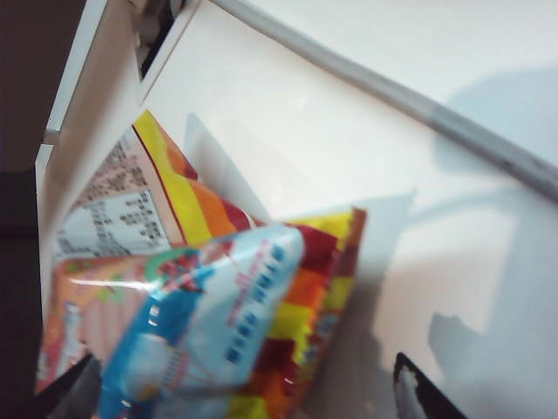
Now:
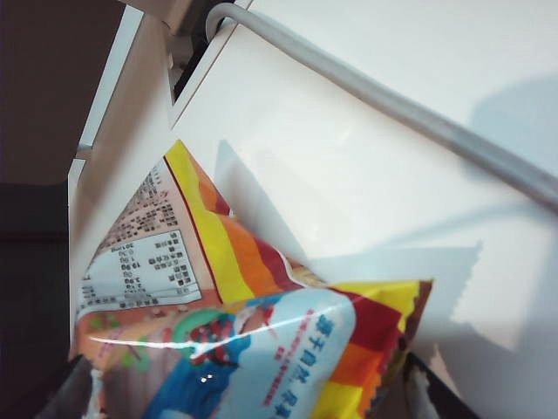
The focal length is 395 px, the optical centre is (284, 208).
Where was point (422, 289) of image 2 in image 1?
[356, 216]
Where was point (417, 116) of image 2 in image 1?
[363, 79]
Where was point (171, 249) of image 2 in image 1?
[141, 207]
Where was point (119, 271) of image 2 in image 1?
[91, 226]
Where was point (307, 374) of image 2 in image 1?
[264, 296]
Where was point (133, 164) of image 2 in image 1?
[103, 145]
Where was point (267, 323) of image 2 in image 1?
[227, 254]
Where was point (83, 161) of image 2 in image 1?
[51, 147]
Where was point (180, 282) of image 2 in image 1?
[151, 236]
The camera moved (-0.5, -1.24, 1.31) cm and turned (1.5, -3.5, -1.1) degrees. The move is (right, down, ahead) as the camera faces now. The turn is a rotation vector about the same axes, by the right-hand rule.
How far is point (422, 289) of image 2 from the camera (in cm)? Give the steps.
Match in image 1: (356, 216)
Lens distortion: small
Corrected for the turn = (356, 216) rotated by (-1.5, 3.5, 1.1) degrees = (381, 228)
Disparity in y = 228 − 289 = -61 px
Pixels from centre = 228 − 208 = 20 px
Depth = (focal length × move down − pixels from centre × move ahead) / disparity = (395 × (-1.24) − 20 × 1.31) / (-61) = (-489.8 − 26.2) / (-61) = -516 / (-61) = 8.5 cm
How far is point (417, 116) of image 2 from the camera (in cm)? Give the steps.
Match in image 1: (363, 79)
Lens distortion: small
Corrected for the turn = (363, 79) rotated by (-1.5, 3.5, 1.1) degrees = (390, 90)
Disparity in x = 390 − 417 = -27 px
Pixels from centre = 390 − 284 = 106 px
Depth = (focal length × move right − pixels from centre × move ahead) / disparity = (395 × (-0.5) − 106 × 1.31) / (-27) = (-197.5 − 138.86) / (-27) = -336.36 / (-27) = 12.5 cm
